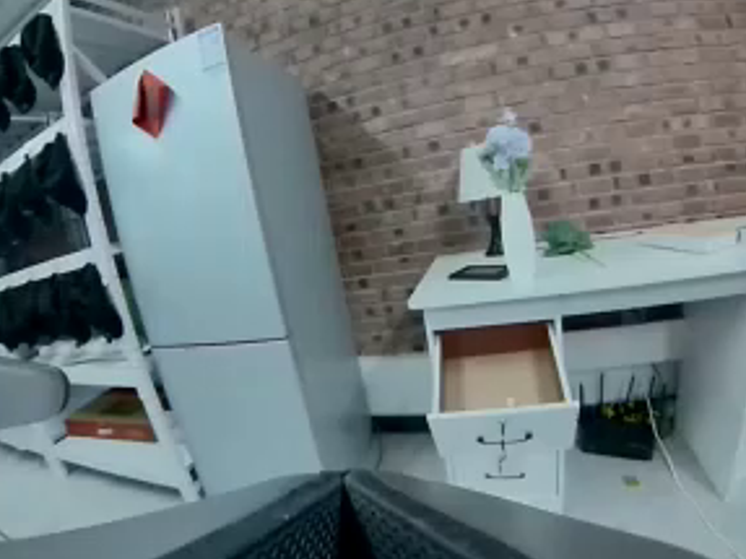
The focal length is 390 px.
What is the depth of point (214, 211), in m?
0.990
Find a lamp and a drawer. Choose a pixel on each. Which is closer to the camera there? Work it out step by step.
Lamp: pixel (479, 188), depth ≈ 117.3 cm
Drawer: pixel (497, 380), depth ≈ 95.4 cm
Compare the depths: 95.4 < 117.3
Closer: drawer
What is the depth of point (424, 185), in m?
1.426
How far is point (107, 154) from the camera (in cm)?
104.9
